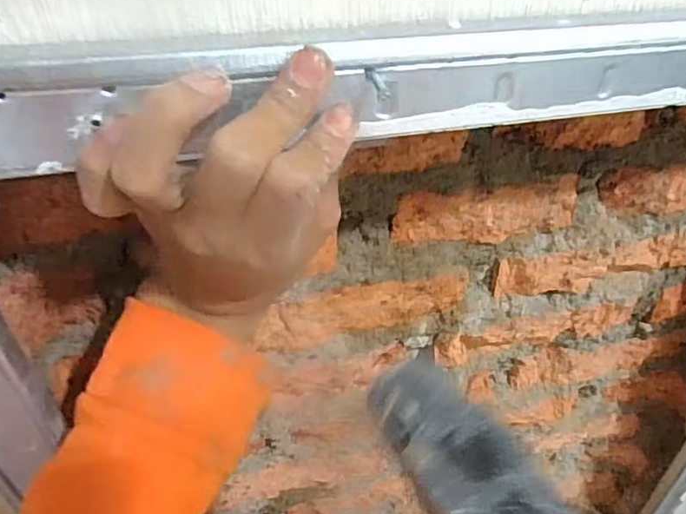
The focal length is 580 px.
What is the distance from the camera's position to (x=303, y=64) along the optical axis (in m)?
0.214

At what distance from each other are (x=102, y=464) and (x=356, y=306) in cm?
19.5

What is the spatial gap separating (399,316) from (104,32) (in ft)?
0.895

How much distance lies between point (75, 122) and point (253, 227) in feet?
0.222

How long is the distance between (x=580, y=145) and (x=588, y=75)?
5.87 inches

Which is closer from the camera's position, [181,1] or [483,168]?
[181,1]

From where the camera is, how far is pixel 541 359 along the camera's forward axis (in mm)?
538

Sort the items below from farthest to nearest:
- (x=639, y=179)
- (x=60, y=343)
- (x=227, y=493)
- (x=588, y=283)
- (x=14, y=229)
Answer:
(x=227, y=493), (x=588, y=283), (x=639, y=179), (x=60, y=343), (x=14, y=229)

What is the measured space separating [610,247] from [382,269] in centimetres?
18.9

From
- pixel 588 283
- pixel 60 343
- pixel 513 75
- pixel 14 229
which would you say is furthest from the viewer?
pixel 588 283

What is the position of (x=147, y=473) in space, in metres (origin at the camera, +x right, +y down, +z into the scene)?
(-0.087, 0.099, 0.272)

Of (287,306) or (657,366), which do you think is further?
(657,366)

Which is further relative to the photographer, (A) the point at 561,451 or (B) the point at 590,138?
(A) the point at 561,451

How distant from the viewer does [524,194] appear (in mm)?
394

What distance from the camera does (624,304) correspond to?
0.488 metres

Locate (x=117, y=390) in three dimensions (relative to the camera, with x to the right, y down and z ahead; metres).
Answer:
(-0.102, 0.063, 0.282)

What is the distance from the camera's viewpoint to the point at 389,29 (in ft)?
0.783

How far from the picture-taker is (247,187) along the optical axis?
0.209 m

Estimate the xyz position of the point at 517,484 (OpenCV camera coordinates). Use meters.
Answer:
(0.059, 0.076, 0.185)

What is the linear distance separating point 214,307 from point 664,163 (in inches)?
12.98

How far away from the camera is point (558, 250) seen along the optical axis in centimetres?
43.5

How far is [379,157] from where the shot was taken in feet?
1.149

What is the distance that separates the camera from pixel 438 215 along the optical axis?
398 mm
